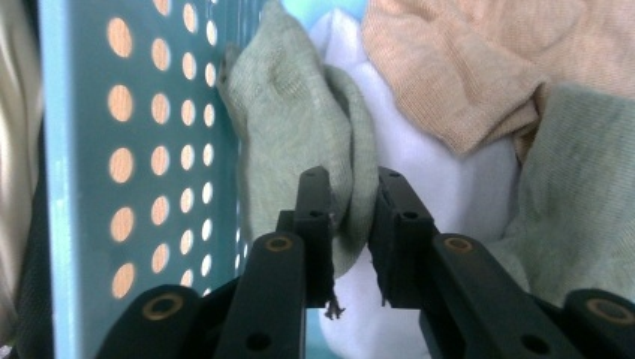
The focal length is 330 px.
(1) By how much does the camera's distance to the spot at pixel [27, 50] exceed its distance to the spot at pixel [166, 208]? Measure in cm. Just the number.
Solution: 5.9
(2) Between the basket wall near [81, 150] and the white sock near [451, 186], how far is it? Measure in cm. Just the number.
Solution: 11.2
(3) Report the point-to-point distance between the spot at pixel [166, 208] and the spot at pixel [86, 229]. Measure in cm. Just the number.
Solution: 3.0
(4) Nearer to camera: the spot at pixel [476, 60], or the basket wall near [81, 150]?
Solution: basket wall near [81, 150]
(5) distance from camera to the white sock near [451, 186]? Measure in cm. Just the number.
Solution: 12.0
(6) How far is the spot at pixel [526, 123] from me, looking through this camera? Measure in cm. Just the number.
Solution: 11.4
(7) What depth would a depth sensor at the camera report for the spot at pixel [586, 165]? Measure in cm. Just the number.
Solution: 8.1
